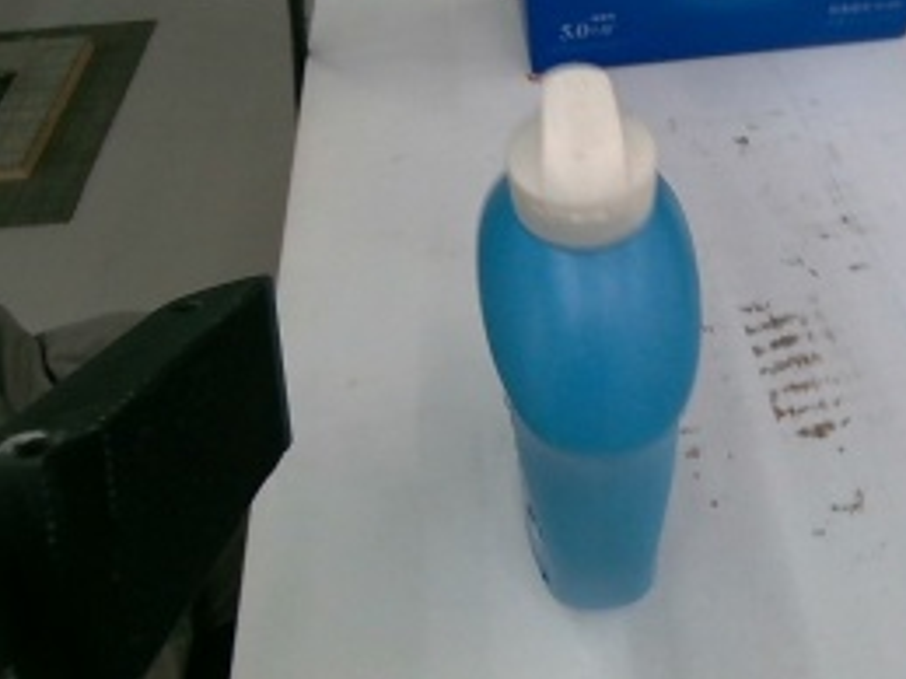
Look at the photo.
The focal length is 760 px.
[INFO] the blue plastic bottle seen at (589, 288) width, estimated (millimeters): 47
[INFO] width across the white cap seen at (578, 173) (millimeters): 31
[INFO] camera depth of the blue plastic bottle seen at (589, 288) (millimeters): 161
